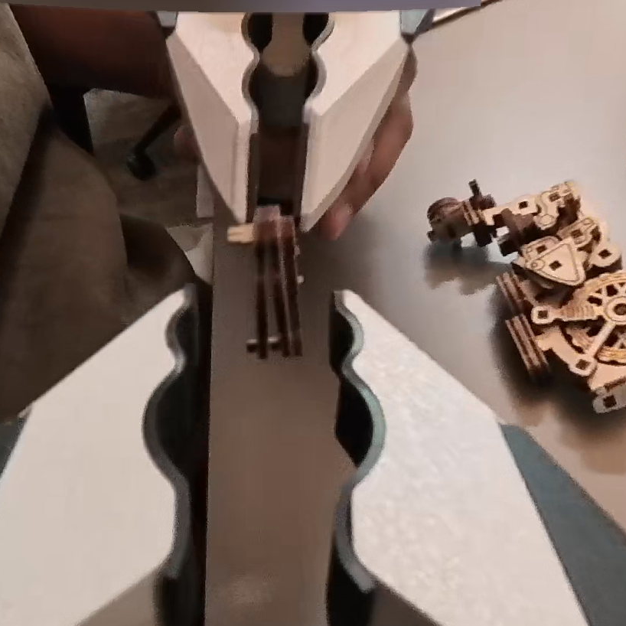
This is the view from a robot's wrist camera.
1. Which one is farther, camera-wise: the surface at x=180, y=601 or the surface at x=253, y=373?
The surface at x=253, y=373.
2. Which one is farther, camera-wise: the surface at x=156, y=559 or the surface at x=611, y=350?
The surface at x=611, y=350.
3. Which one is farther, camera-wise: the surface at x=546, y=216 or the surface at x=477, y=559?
The surface at x=546, y=216.
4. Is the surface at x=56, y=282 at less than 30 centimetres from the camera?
Yes.
